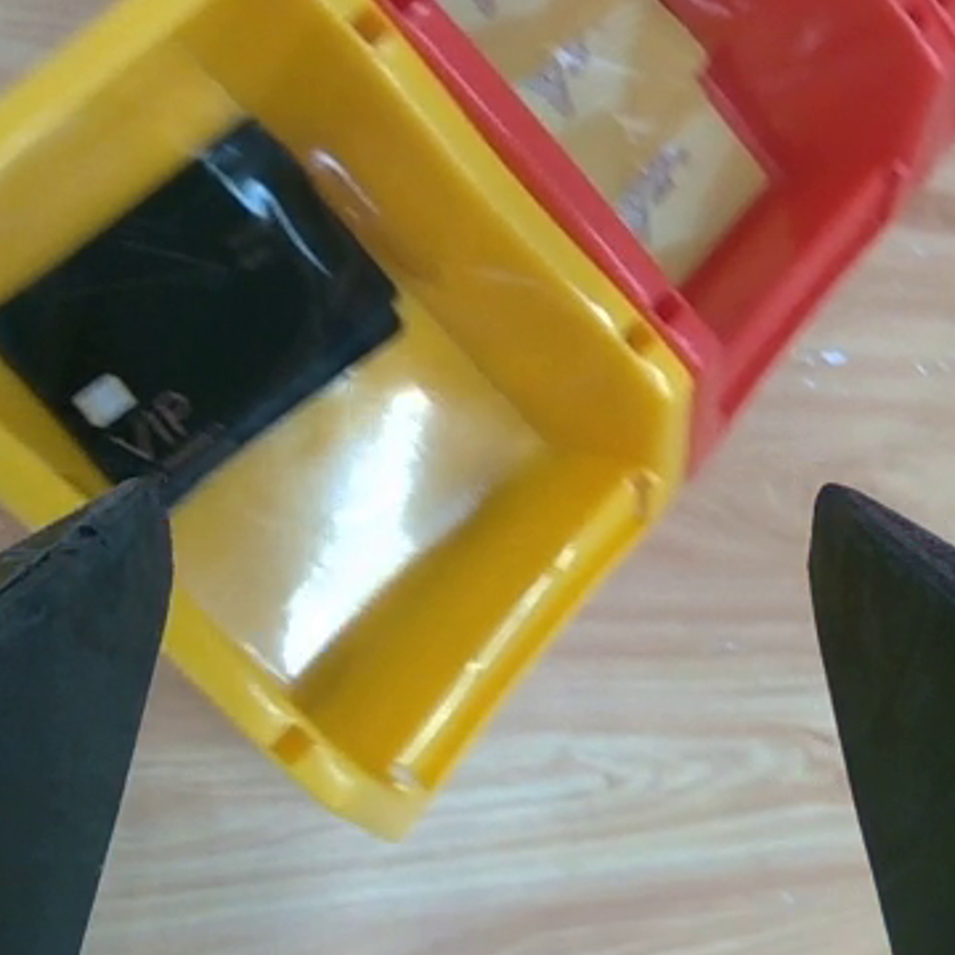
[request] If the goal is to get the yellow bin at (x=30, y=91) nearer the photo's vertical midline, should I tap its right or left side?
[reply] left
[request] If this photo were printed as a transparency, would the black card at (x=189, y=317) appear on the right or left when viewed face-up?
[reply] left
